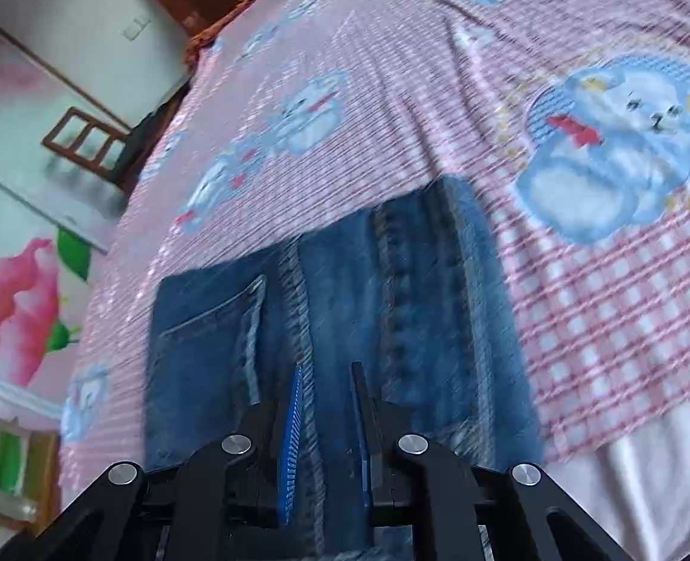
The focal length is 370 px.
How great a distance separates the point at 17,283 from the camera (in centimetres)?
119.0

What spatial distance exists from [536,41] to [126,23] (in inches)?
96.54

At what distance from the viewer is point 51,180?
4.915ft

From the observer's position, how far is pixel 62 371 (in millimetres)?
1244

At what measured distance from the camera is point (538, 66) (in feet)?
0.777

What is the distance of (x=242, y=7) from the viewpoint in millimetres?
1236

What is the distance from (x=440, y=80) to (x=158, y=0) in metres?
2.169

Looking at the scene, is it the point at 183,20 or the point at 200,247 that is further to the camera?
the point at 183,20

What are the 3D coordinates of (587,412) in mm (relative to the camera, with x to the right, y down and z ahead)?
(107, 57, 130)

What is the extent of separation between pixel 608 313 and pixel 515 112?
0.535 feet

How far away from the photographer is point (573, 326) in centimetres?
15.2

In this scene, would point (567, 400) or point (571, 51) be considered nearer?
point (567, 400)

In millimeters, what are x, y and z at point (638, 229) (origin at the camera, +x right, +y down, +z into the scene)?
(151, -27, 147)

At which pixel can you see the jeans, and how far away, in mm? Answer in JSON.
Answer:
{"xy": [344, 339], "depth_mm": 182}

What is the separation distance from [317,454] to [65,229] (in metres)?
1.989

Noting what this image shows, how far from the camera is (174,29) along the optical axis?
5.645ft

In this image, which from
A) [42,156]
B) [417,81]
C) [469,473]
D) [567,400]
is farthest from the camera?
[42,156]

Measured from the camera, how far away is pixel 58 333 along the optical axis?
1.298 metres
